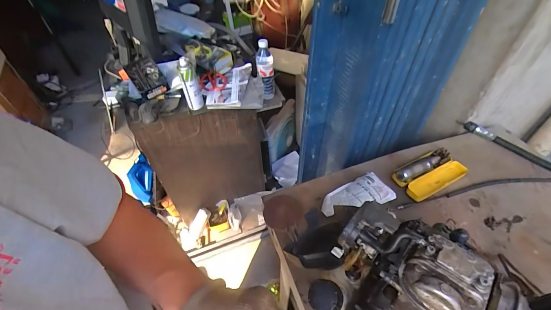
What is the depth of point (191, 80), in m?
0.872
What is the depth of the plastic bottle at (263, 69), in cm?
103.4
